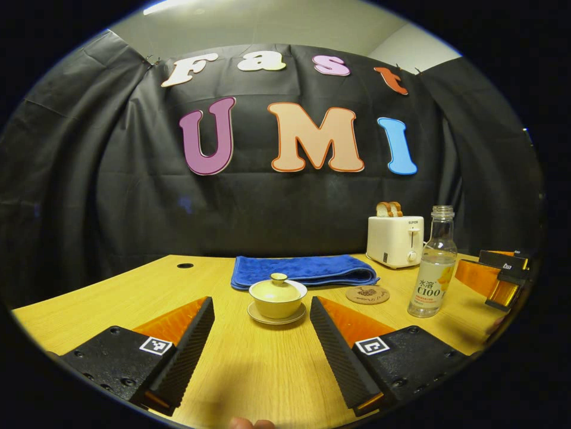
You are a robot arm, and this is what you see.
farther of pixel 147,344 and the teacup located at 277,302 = the teacup located at 277,302
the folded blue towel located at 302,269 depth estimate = 429 mm
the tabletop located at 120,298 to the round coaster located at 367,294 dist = 473 mm
